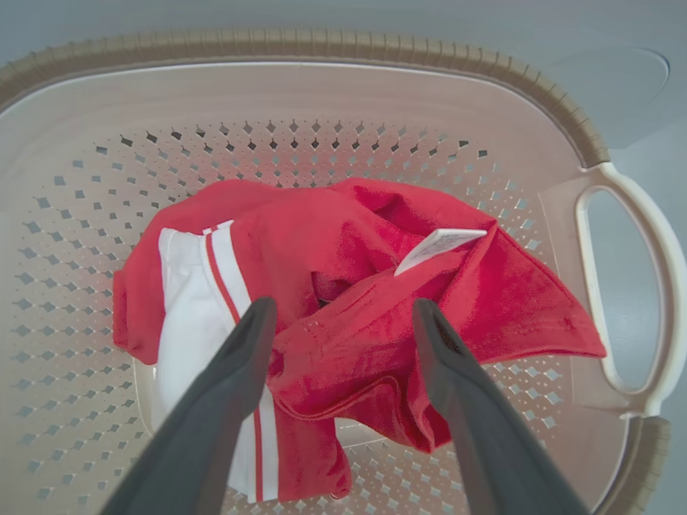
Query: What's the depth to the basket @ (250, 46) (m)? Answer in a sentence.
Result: From the viewpoint of this photo, the basket @ (250, 46) is 0.140 metres away.
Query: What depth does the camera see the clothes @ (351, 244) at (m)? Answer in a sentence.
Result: Relative to the camera, the clothes @ (351, 244) sit at a depth of 0.131 metres.
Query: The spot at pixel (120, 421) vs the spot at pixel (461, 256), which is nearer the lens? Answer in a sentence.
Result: Between the spot at pixel (120, 421) and the spot at pixel (461, 256), the one that comes first in depth is the spot at pixel (461, 256).
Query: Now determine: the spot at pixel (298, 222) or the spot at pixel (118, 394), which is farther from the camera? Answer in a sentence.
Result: When the spot at pixel (298, 222) and the spot at pixel (118, 394) are compared by camera distance, the farther is the spot at pixel (118, 394).
